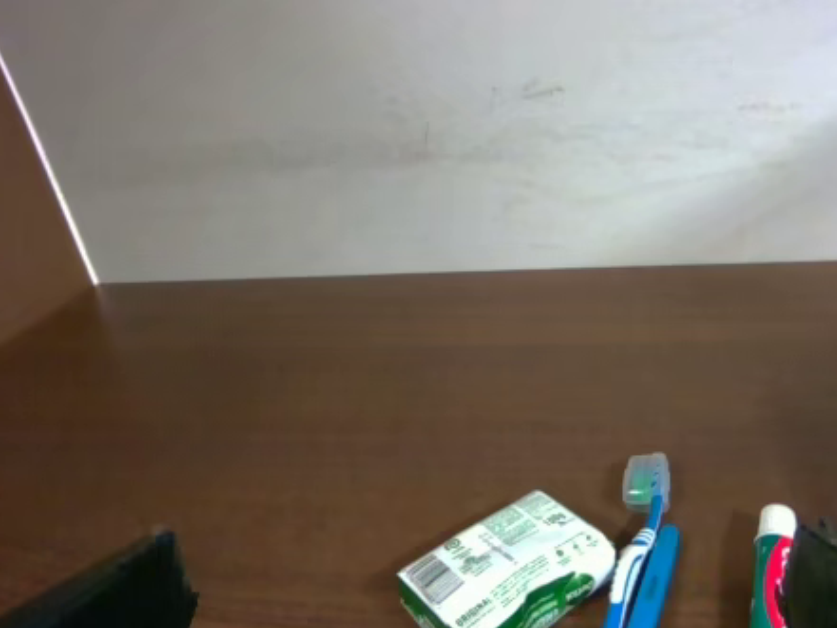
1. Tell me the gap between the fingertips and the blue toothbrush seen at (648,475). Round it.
That's about 10 inches.
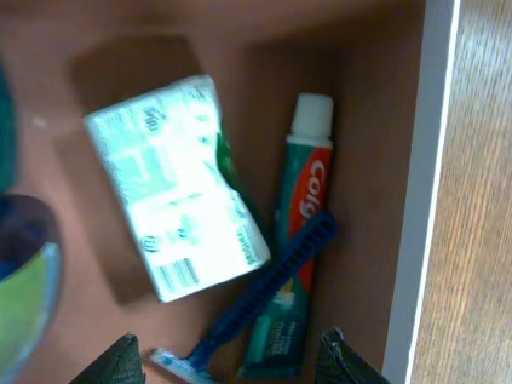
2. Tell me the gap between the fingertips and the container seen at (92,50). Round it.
That's about 6 inches.
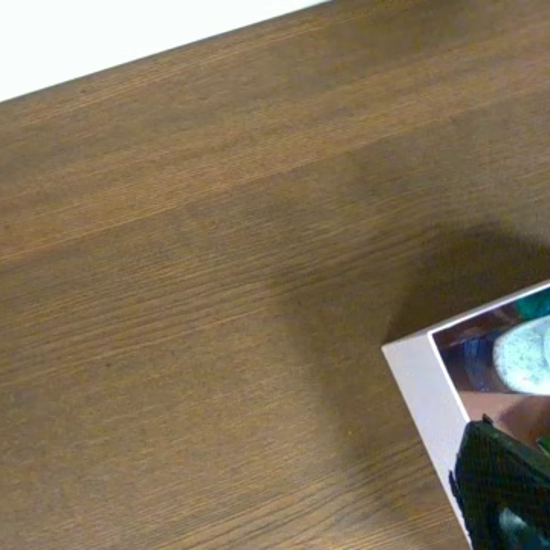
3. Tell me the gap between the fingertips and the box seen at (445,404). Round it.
That's about 10 inches.
